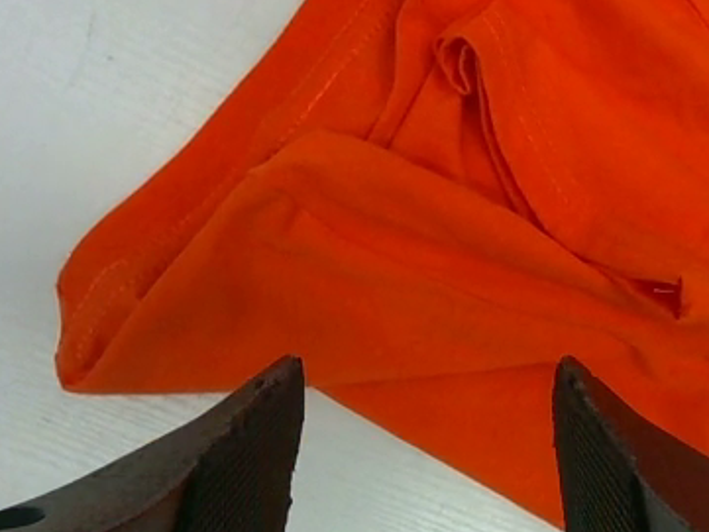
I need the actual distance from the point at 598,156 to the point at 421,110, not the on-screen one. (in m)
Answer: Approximately 0.061 m.
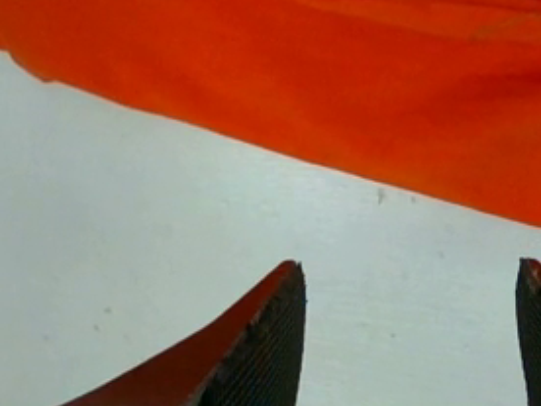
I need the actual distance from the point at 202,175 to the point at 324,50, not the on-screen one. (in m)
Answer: Approximately 0.093 m.
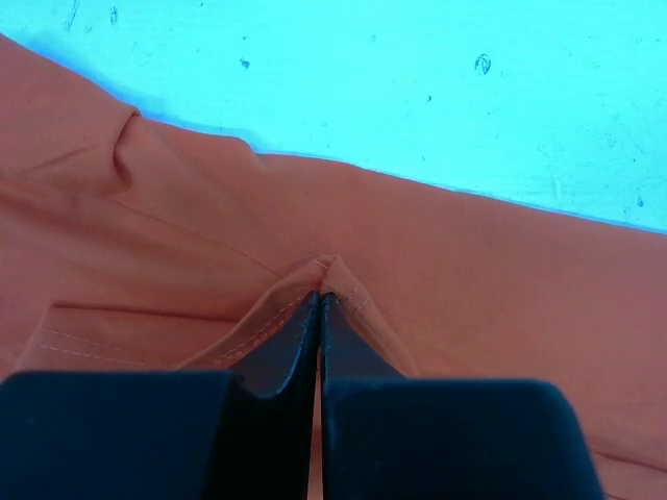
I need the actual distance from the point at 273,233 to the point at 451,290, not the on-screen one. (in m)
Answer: Approximately 0.077 m.
